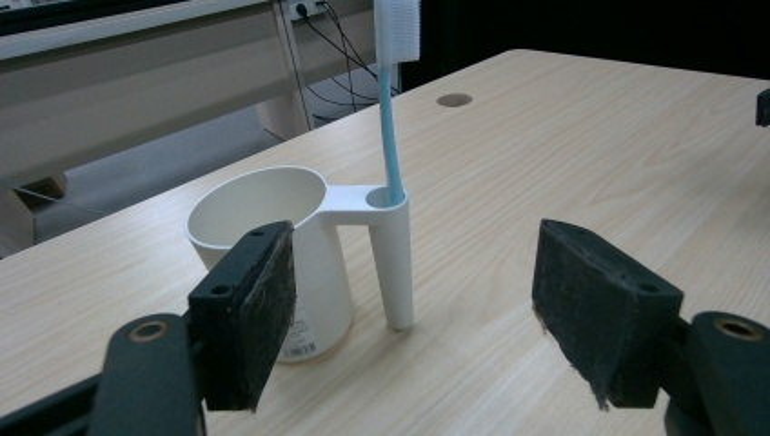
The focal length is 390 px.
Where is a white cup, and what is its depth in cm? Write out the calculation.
Position in the image: (273, 195)
Endpoints: (282, 168), (336, 340)
Span in the image = √((336 - 282)² + (340 - 168)²) = 180 px
Actual span ≈ 10.6 cm
Depth = focal length × actual span / span in the image = 390 × 10.6 / 180 = 23.0 cm
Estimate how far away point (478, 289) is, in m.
0.26
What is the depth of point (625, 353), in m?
0.07
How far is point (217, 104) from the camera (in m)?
1.48
